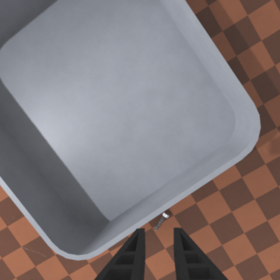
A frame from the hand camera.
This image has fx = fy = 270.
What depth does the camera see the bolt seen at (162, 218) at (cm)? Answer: 35.0 cm
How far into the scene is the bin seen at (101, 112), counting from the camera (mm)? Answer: 343 mm
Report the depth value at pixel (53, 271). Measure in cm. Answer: 38.2 cm
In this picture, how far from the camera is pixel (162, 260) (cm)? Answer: 36.4 cm
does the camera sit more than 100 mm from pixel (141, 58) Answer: yes
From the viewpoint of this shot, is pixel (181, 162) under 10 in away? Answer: no
